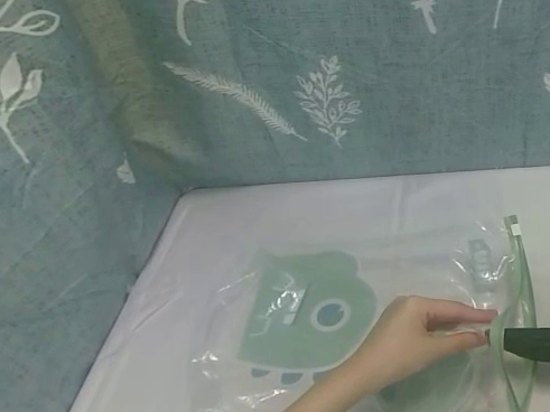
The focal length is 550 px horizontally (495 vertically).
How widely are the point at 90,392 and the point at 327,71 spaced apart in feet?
1.407

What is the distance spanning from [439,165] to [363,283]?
0.214 meters

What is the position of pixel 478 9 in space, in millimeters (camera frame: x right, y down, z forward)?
(200, -226, 531)

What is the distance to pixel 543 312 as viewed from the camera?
0.555 m

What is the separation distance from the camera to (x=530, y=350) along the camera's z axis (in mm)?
483

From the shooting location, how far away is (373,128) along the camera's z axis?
2.291ft

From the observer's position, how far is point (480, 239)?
0.602 m

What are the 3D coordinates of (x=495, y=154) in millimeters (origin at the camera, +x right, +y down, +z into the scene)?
(286, -73, 704)

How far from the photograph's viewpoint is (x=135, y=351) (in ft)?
2.213

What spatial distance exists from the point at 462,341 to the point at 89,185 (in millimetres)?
386

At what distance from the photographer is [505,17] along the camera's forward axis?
1.748ft

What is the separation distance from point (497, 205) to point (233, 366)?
0.363 meters

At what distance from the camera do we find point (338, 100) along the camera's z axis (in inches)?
26.48

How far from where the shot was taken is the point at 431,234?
675 mm

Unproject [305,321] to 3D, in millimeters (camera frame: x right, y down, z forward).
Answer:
(35, 138, 645)

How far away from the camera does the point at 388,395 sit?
543mm
